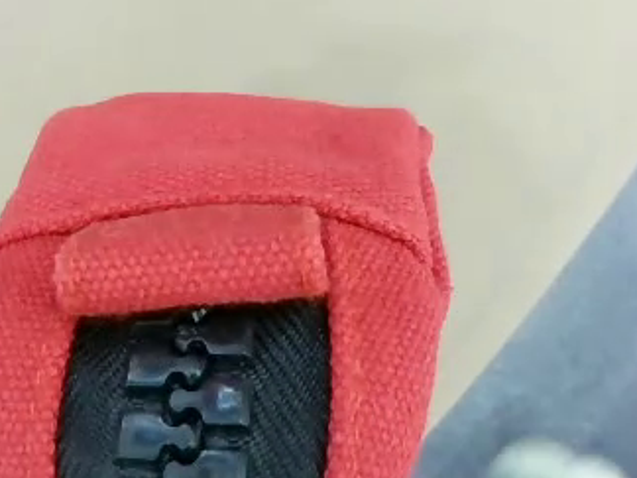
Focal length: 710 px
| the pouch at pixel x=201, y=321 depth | 0.071 m |
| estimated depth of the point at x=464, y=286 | 0.447 m |
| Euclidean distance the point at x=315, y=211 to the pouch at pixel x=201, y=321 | 0.017 m |
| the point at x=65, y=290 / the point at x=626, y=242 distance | 1.623 m |
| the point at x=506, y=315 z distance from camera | 0.459 m |
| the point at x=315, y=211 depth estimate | 0.078 m |
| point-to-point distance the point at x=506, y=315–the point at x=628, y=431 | 1.478 m |
